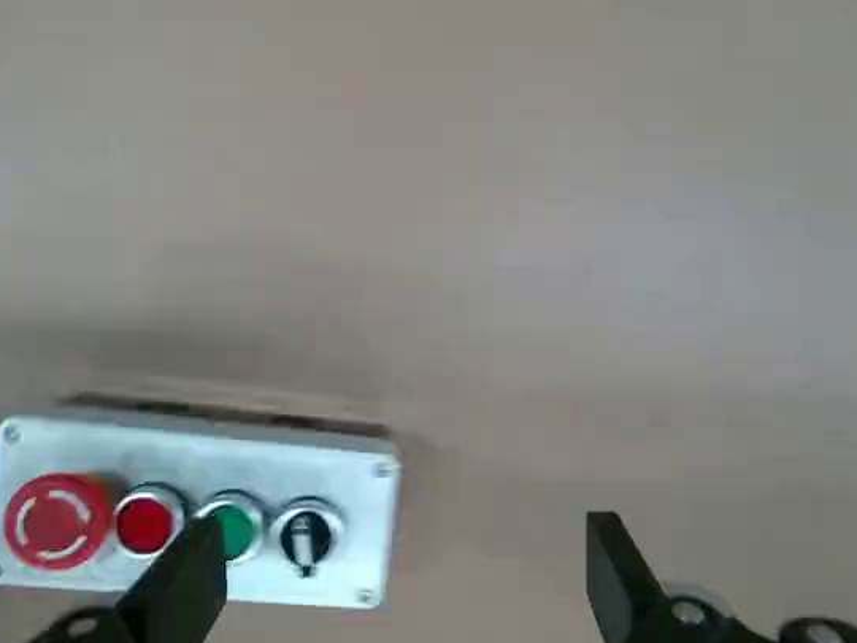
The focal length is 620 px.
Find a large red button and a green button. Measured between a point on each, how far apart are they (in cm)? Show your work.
Large red button: pixel (59, 513), depth ~ 24.2 cm
Green button: pixel (237, 526), depth ~ 25.5 cm
Offset in the image plane ~ 6.7 cm
Depth offset = 25.5 - 24.2 = 1.3 cm
Total distance = sqrt(offset in the image plane**2 + depth offset**2) = sqrt(6.7**2 + 1.3**2) = 6.8 cm
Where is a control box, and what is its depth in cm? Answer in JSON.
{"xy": [96, 489], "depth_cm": 24.9}
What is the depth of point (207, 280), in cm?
33.0
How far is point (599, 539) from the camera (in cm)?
12.5
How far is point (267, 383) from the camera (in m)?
0.334
